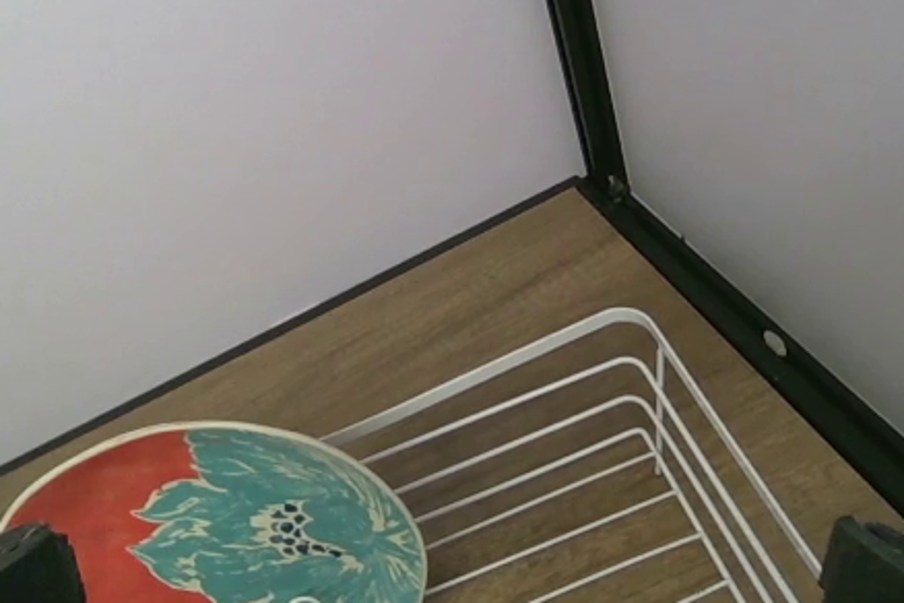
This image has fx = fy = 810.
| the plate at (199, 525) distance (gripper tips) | 34.3 centimeters |
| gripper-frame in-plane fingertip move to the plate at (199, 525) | 12.4 centimeters left, 21.0 centimeters down |
